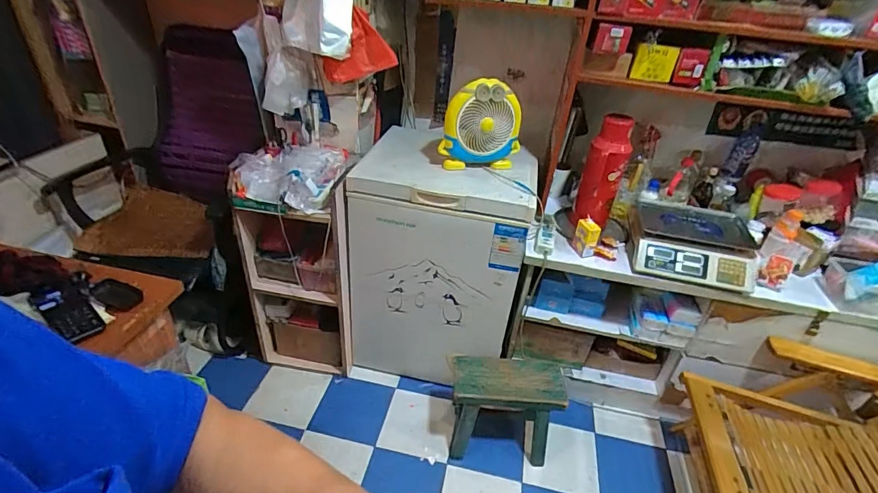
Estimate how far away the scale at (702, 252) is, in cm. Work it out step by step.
Opposite edges: (631, 233), (758, 257)
Real span ≈ 42.4 cm
Span in pixels = sqrt((758 - 631)^2 + (257 - 233)^2) = 129 px
Focal length ≈ 450 px
Depth = focal length * real span / span in pixels = 450 * 42.4 / 129 = 147.9 cm
